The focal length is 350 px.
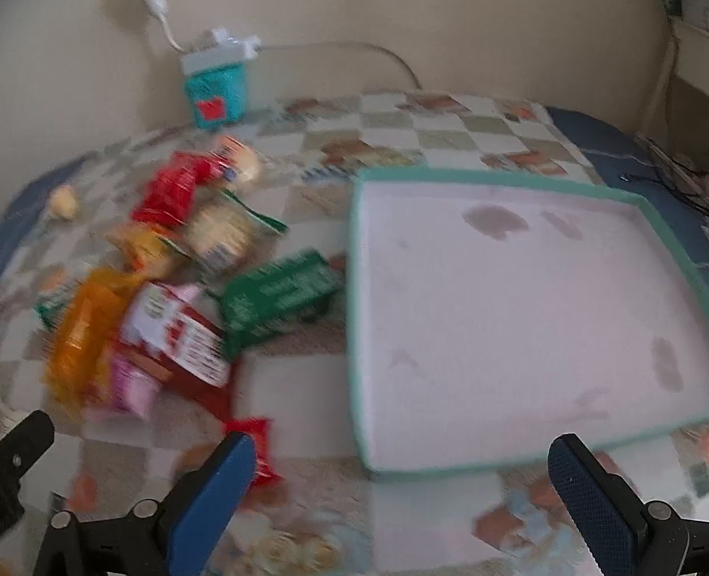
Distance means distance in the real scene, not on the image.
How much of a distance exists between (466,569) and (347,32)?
0.609m

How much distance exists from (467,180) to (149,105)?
554 mm

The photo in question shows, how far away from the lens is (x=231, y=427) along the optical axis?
16.9cm

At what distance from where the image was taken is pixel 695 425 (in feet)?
0.468

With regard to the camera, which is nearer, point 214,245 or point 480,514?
point 480,514

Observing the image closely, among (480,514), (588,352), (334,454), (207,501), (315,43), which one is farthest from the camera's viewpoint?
(315,43)

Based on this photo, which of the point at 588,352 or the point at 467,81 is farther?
the point at 467,81

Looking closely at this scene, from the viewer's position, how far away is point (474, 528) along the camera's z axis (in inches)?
5.25

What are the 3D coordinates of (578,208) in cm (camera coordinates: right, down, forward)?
(21.3, -8.5, 28.7)

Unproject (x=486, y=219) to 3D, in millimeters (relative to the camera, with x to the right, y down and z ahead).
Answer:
(109, -59, 277)

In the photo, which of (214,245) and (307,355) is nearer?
(307,355)

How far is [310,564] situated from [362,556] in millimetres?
26

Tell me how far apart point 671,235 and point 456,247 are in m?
0.220

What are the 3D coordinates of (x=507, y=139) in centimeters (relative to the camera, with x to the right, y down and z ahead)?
(18.4, -19.2, 38.4)

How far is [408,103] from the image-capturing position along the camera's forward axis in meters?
0.460

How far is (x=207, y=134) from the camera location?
1.471ft

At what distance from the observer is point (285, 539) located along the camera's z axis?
137 millimetres

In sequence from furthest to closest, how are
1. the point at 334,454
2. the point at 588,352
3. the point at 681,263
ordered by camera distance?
the point at 681,263
the point at 588,352
the point at 334,454

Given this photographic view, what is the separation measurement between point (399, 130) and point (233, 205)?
0.780 ft

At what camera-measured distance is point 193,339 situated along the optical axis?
0.183 metres

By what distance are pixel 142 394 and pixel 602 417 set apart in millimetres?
271

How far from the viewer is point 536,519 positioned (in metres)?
0.130

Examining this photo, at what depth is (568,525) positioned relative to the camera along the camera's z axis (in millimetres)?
124
